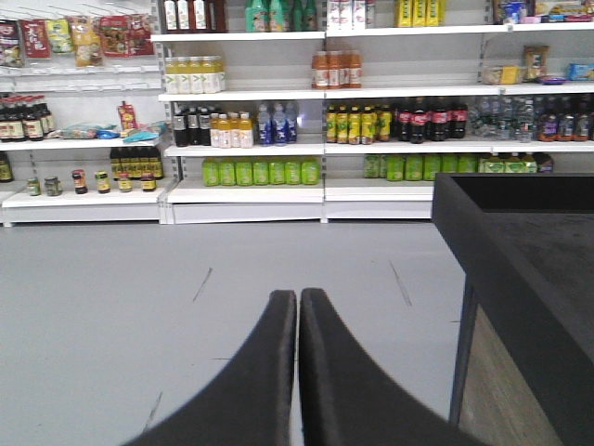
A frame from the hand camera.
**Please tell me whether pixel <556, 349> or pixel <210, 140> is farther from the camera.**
Looks like pixel <210, 140>.

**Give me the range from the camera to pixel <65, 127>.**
283 centimeters from the camera.

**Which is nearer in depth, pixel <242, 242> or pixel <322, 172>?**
Pixel <242, 242> is in front.

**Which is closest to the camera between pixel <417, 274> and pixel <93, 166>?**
Pixel <417, 274>, it seems.

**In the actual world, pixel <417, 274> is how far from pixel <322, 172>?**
roughly 102 centimeters

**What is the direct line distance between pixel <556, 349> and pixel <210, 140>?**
Just about 230 centimeters.

